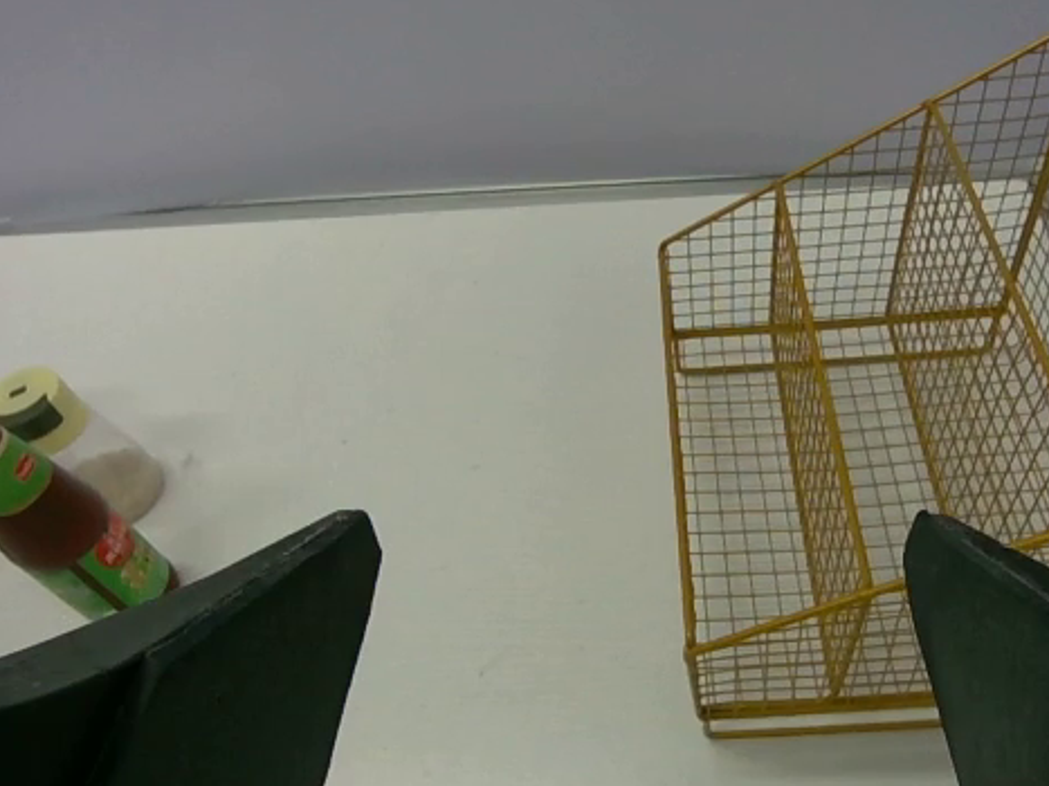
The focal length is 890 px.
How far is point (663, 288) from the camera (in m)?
0.557
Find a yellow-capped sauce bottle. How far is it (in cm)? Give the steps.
Position in the image: (41, 515)
Edges: (2, 550), (63, 470)
Apparent span = √((63 - 2)² + (550 - 470)²) = 101 px
Physical span ≈ 4.8 cm
Depth = focal length × physical span / apparent span = 890 × 4.8 / 101 = 42.3 cm
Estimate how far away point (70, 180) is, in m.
0.795
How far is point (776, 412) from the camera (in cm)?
58.0
